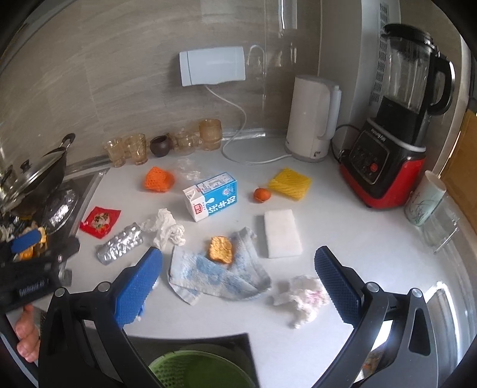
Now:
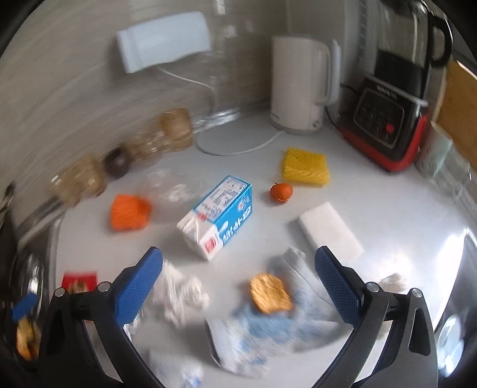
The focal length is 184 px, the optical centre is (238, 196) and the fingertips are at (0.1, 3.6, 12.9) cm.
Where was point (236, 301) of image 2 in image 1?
[200, 249]
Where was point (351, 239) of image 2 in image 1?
[295, 240]
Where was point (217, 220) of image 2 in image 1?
[206, 194]
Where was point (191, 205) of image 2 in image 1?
[196, 183]
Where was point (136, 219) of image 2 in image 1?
[161, 185]
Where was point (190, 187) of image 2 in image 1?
[202, 174]
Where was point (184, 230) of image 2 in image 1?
[185, 194]
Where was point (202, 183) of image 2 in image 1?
[211, 174]
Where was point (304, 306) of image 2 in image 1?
[239, 267]
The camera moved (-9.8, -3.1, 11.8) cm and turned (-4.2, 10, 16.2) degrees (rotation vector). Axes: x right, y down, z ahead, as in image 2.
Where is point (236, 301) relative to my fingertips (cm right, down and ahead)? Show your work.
In image 1: (200, 249)
Lens distortion: large, but it mostly cancels out here
Corrected for the turn = (200, 249) rotated by (4.2, -10, -16.2) degrees = (182, 250)
Parallax in x = 182 - 236 = -54 px
Pixels from centre = 182 - 238 = -56 px
Depth = (focal length * move right - pixels from centre * move ahead) / parallax = (184 * (-9.8) - (-56) * 11.8) / (-54) = (-1803.2 - (-660.8)) / (-54) = -1142.4 / (-54) = 21.2 cm
Right of the camera ~ -0.2 cm
Down from the camera ~ 13.7 cm
From the fingertips = (right, down, depth) - fingertips = (-0.2, 13.7, 21.2) - (0.1, 3.6, 12.9) = (-0.3, 10.1, 8.3) cm
Would the fingertips close on that exact spot? no
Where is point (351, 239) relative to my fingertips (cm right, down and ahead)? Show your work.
In image 1: (295, 240)
Lens distortion: too large to triangulate
Depth by eye ~ 21.8 cm
Right of the camera ~ 15.8 cm
Down from the camera ~ 6.0 cm
From the fingertips = (right, down, depth) - fingertips = (15.8, 6.0, 21.8) - (0.1, 3.6, 12.9) = (15.7, 2.4, 8.9) cm
Would the fingertips close on that exact spot? no
